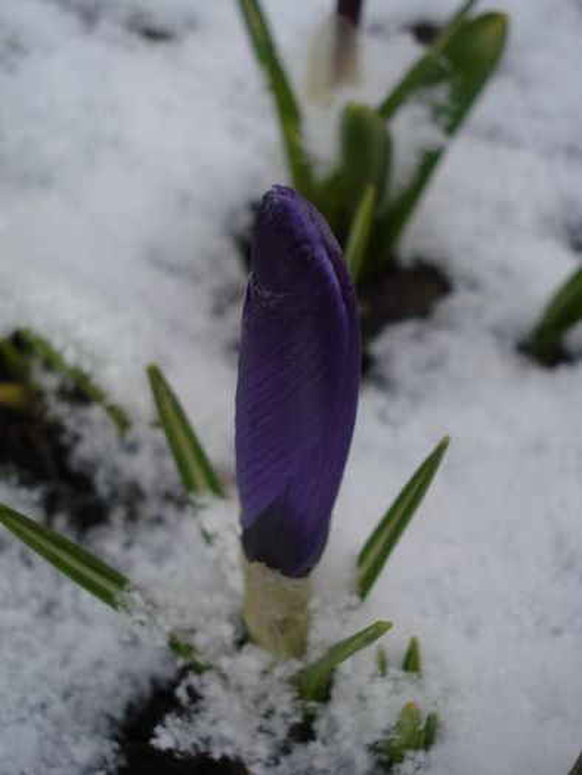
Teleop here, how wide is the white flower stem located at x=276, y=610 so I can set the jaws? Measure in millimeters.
7 millimeters
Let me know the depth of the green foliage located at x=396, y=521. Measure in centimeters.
10.9 centimeters
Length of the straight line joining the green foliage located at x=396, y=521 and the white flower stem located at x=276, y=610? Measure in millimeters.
15 millimeters
